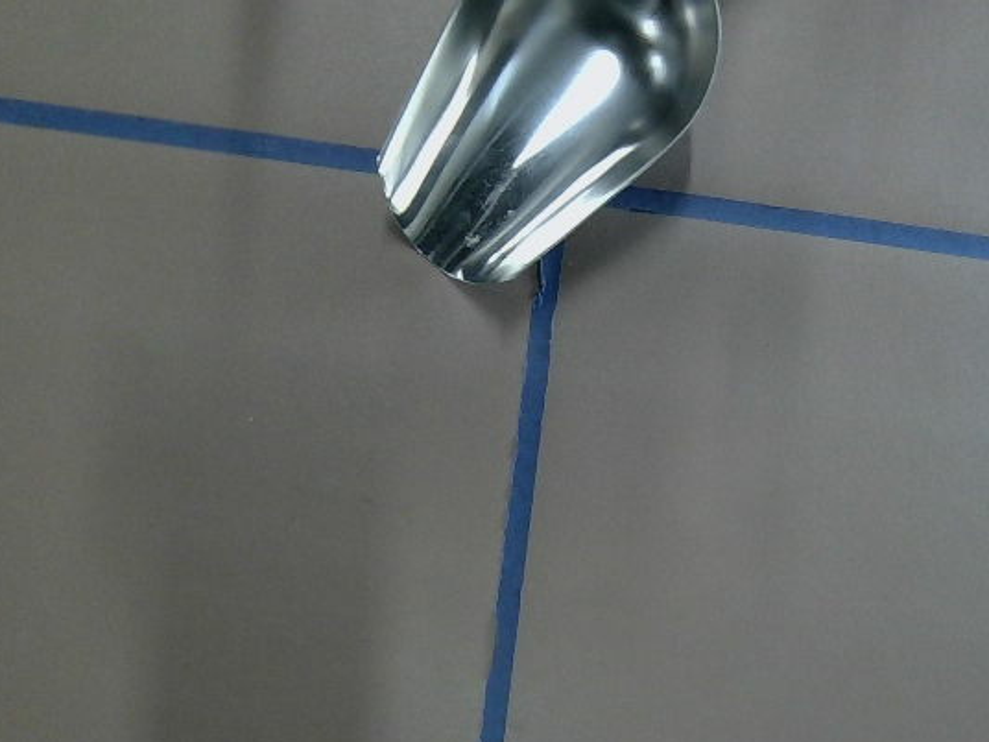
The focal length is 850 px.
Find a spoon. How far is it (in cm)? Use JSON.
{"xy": [543, 106], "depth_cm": 33.5}
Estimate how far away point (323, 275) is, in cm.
34.9
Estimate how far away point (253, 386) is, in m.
0.348
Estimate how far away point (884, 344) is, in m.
0.367
